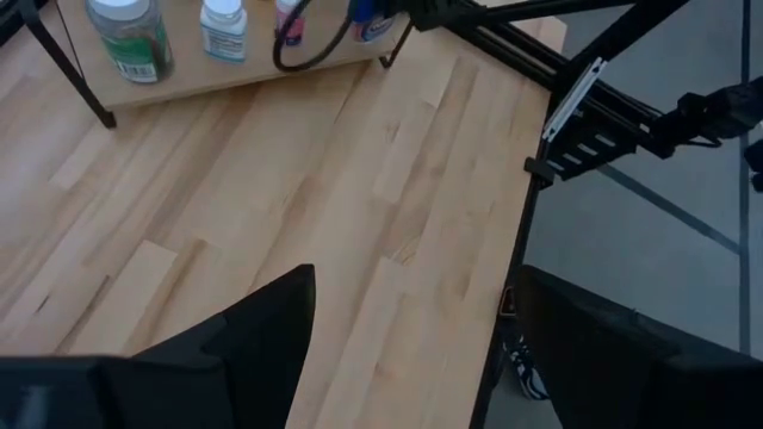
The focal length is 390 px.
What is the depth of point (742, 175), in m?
2.30
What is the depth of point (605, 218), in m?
1.86
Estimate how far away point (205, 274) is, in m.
0.46
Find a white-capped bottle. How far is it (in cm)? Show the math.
Position in the image: (221, 43)
Endpoints: (202, 31), (246, 31)
Apparent span = 246 - 202 = 44 px
Actual span: about 5.0 cm
Distance from the camera = focal length * actual span / apparent span = 390 * 5.0 / 44 = 44.3 cm
